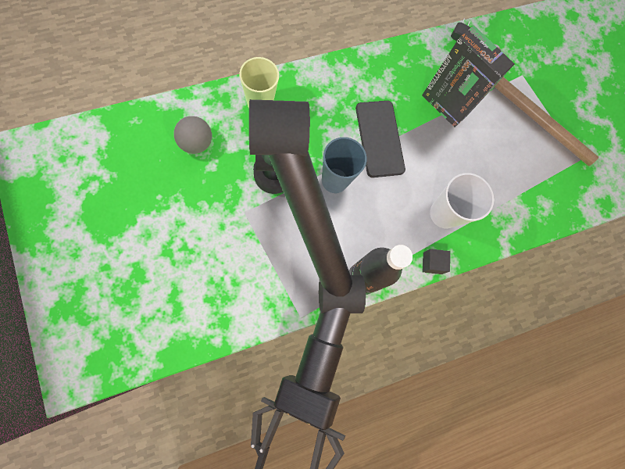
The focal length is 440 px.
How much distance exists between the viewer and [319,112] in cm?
86.1

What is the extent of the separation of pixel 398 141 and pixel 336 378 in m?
0.95

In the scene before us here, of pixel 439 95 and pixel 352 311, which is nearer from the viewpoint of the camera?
pixel 352 311

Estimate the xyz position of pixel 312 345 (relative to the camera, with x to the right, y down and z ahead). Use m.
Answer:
(0.001, 0.158, 0.624)

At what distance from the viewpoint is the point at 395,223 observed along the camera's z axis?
0.82 m

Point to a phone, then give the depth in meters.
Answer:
[380, 138], 0.850 meters

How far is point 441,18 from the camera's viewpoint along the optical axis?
1.89 metres

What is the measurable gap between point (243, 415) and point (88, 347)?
854mm

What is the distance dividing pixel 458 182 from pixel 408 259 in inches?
10.63

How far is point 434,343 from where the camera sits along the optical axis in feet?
5.17

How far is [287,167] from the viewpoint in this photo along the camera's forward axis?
475mm

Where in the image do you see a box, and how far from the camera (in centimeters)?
(466, 76), 76.2 centimeters

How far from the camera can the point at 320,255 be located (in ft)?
1.85

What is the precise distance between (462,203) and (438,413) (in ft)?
1.69

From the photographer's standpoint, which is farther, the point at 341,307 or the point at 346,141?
the point at 346,141

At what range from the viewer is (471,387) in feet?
3.75

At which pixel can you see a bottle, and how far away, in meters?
(382, 266), 0.611 meters

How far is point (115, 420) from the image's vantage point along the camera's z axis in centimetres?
141.4

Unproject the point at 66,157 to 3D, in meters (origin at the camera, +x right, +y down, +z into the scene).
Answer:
(-0.445, -0.139, 0.789)

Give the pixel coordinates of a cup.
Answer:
[342, 163]

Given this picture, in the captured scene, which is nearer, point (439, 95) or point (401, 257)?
point (401, 257)
